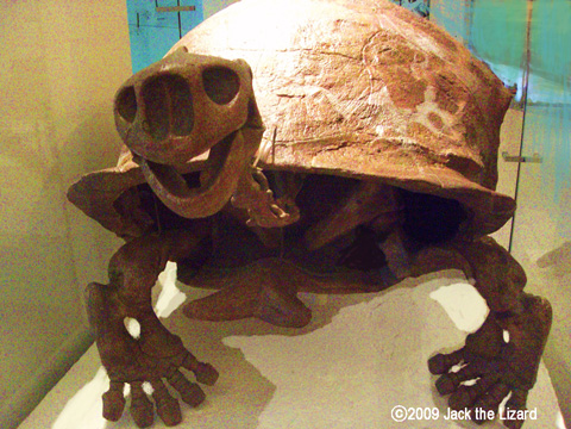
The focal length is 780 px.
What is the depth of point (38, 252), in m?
1.640
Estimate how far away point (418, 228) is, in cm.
173.4
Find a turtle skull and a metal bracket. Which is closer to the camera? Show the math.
Turtle skull: at (190, 128), depth ≈ 99.6 cm
Metal bracket: at (521, 157), depth ≈ 183.9 cm
Compare the depths: 99.6 < 183.9
Answer: turtle skull
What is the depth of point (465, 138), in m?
1.506
